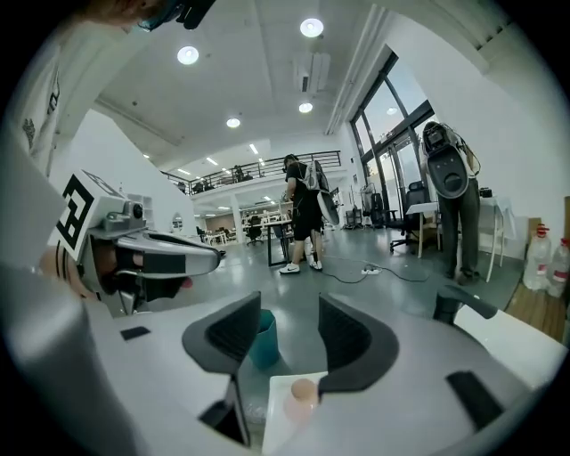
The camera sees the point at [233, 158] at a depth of 23.2 feet.
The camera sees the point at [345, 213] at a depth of 19.0 feet.
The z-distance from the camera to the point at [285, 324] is 3.0 feet.
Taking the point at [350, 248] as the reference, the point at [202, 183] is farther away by 12.6 feet.
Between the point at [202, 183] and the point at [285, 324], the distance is 26.4 feet.
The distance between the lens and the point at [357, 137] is 14.7 feet.
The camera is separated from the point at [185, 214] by 13.0 feet.
